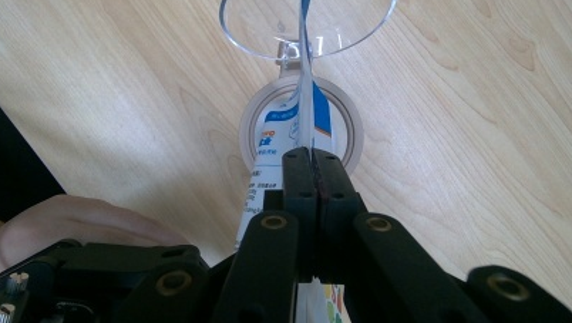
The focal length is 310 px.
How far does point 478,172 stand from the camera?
0.978 ft

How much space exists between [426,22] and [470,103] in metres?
0.088

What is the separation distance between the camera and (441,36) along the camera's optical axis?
0.295 m

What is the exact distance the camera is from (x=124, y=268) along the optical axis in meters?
0.126

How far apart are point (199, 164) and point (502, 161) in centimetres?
28.9

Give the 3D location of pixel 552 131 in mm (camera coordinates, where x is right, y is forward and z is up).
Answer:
(260, 302, 29)

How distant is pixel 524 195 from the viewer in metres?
0.301

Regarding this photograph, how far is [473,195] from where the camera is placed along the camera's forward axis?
0.298 metres

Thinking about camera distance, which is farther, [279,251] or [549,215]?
[549,215]

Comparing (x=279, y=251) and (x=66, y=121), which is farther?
(x=66, y=121)

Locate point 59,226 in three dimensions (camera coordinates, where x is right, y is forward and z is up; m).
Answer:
(-0.118, 0.159, -0.034)

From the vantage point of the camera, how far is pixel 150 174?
11.02 inches

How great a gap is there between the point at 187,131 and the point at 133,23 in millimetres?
110

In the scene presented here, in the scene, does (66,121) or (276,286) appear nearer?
(276,286)

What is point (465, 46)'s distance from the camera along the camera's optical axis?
29.6cm

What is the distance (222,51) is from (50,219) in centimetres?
19.1

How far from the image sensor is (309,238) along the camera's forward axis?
0.275 feet
